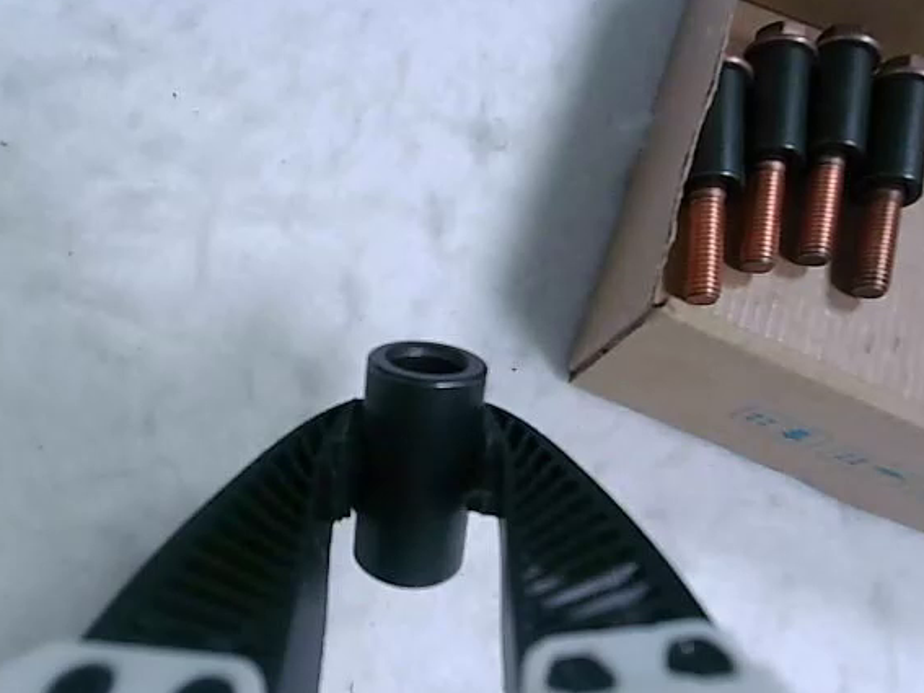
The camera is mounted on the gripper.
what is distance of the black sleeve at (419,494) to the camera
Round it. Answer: approx. 5 inches
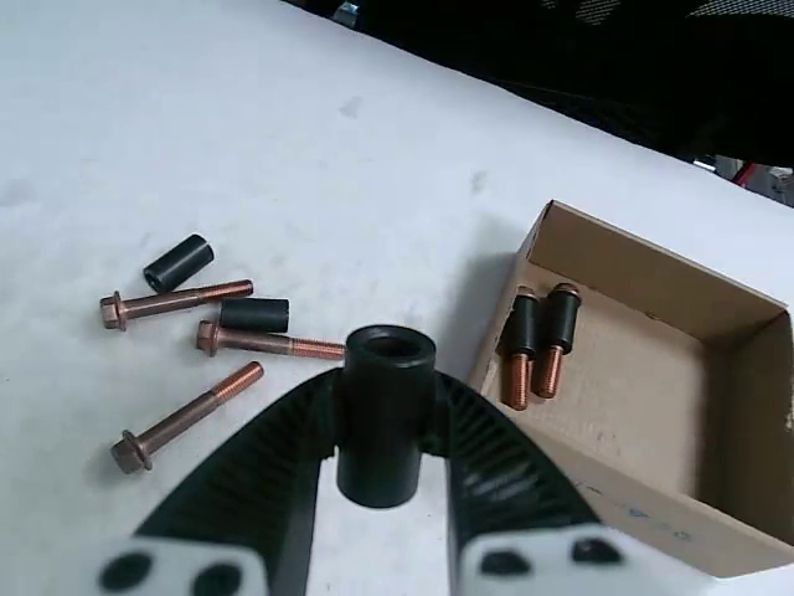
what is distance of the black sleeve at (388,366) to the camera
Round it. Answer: approx. 5 inches
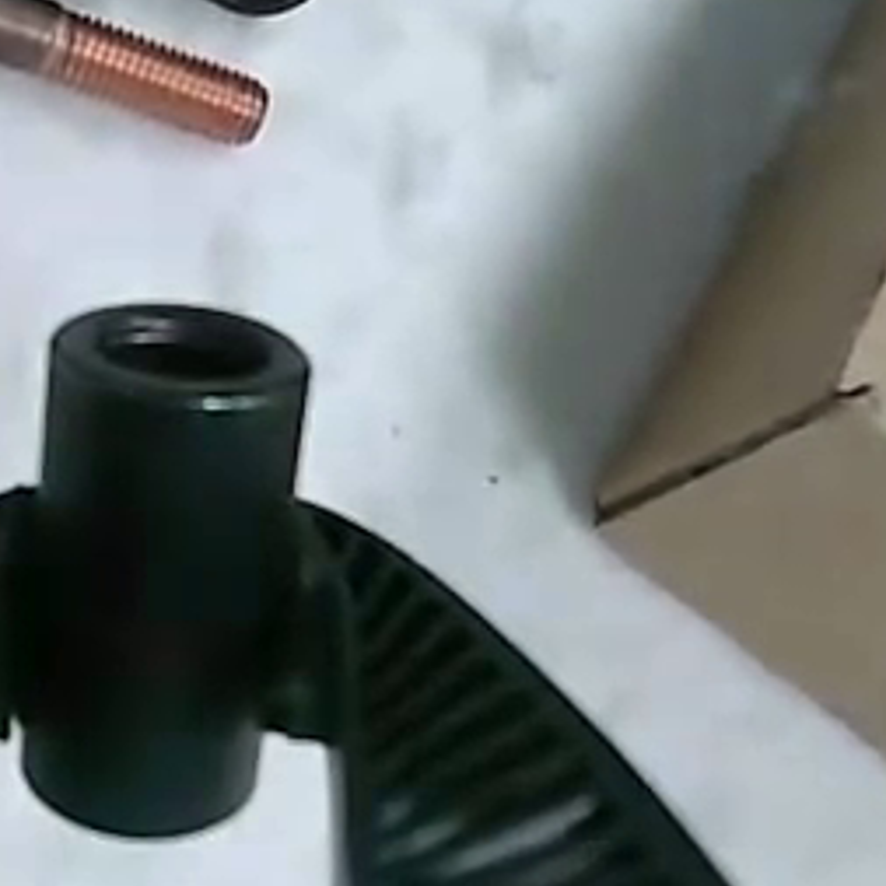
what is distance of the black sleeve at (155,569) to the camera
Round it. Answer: approx. 5 inches
